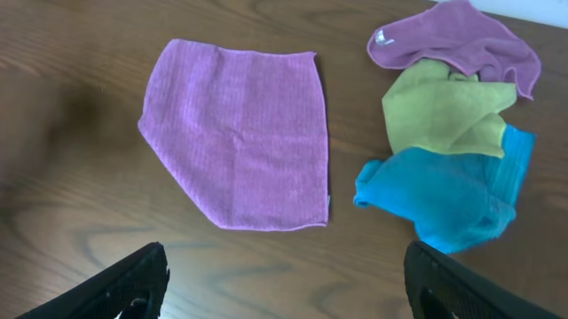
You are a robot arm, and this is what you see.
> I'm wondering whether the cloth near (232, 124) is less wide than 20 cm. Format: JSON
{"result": false}
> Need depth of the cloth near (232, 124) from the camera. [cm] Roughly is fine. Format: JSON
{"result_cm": 45}
